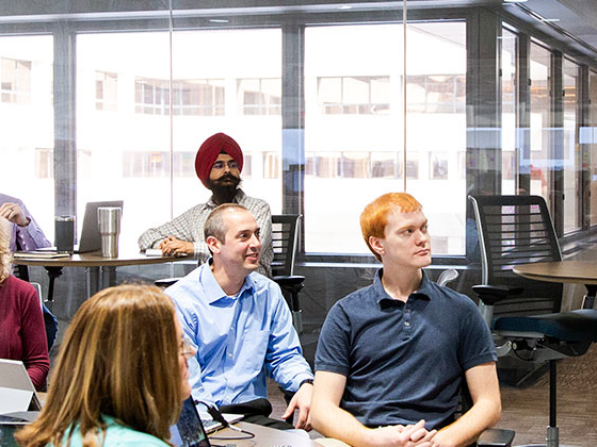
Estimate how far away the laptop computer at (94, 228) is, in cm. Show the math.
Opposite edges: (107, 200), (81, 253)
True size ≈ 29.5 cm
Apparent size = √((107 - 81)² + (253 - 200)²) = 59 px
Focal length ≈ 1080 px
Distance from the camera = focal length × true size / apparent size = 1080 × 29.5 / 59 = 540.0 cm
